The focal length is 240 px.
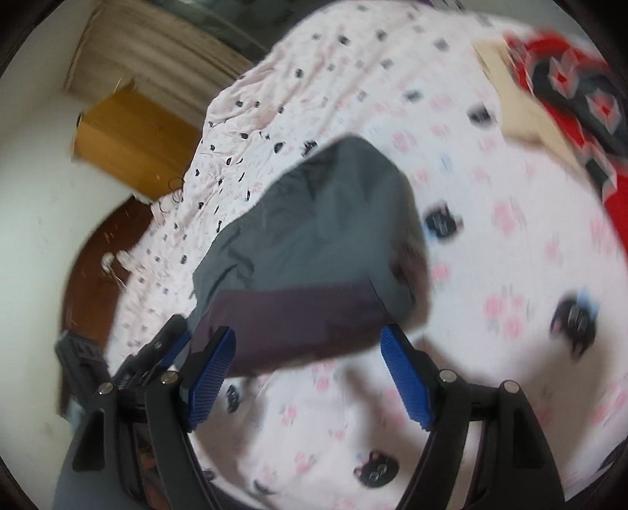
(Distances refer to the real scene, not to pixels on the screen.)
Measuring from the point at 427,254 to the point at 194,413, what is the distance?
0.518ft

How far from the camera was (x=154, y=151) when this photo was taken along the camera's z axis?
1.402 m

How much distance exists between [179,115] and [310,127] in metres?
2.052

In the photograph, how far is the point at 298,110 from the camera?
1.562 feet

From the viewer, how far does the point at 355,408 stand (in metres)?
0.134

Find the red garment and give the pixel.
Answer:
[569,90]

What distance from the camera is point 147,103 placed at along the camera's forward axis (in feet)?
4.644

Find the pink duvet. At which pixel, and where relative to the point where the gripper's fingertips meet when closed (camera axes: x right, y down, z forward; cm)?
(510, 275), offset (11.5, -3.0, -2.9)

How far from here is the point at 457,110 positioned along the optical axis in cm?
16.8

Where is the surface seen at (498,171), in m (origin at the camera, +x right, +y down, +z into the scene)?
(0.139, -0.067, 0.124)

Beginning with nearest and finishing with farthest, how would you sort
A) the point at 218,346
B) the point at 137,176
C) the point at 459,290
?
the point at 218,346
the point at 459,290
the point at 137,176

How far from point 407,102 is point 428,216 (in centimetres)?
17.6

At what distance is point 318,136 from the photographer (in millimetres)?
356

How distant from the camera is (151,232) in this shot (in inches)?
52.63

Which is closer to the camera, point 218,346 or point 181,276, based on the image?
point 218,346

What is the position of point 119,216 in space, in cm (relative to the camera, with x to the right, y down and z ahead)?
(-146.6, -36.3, 141.8)

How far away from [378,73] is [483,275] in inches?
15.44

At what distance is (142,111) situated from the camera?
136.8cm

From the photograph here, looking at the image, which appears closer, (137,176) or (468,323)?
(468,323)
